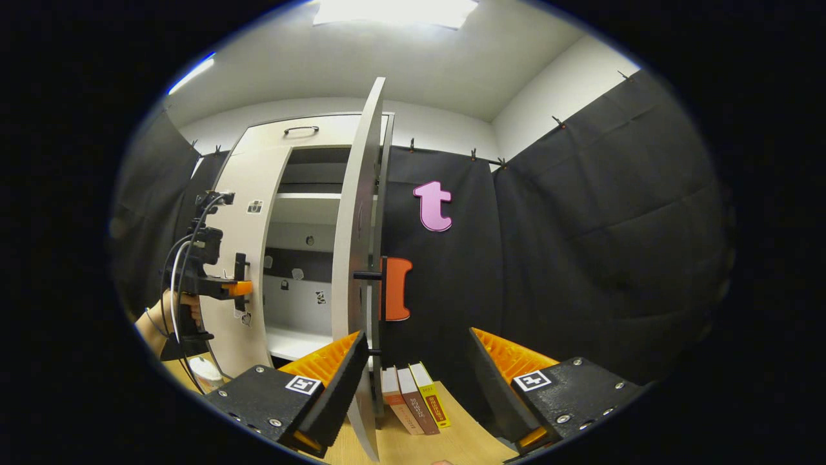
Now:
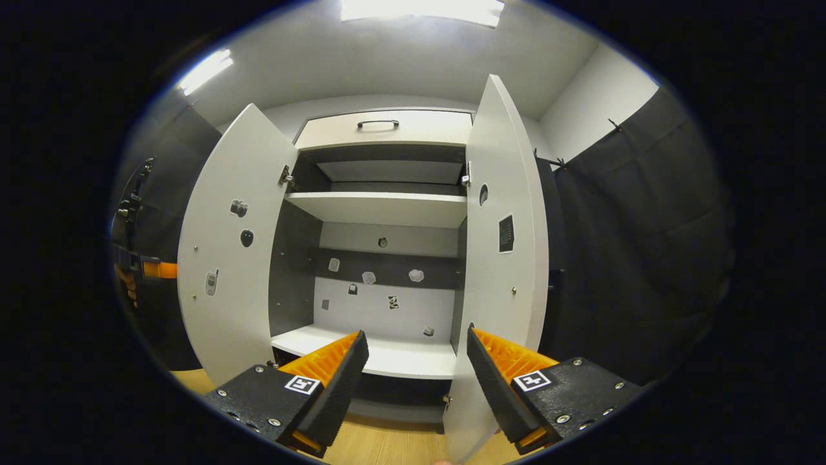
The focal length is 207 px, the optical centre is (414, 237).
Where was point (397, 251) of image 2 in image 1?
[322, 249]
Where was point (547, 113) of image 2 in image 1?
[499, 115]
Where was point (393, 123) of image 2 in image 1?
[314, 128]
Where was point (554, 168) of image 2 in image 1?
[493, 167]
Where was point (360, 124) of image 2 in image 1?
[287, 131]
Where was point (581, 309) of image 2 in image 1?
[520, 306]
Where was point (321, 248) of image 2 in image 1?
hidden
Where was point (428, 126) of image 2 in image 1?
[344, 130]
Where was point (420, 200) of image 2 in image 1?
[327, 199]
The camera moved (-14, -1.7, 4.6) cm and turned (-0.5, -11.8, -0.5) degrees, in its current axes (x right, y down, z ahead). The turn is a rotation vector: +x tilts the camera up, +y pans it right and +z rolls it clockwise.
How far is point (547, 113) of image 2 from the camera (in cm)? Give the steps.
In image 1: (499, 115)
Lens distortion: too large to triangulate
Estimated depth ≈ 160.8 cm
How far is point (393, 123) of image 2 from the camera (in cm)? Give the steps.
In image 1: (314, 128)
Lens distortion: too large to triangulate
Estimated depth ≈ 50.9 cm
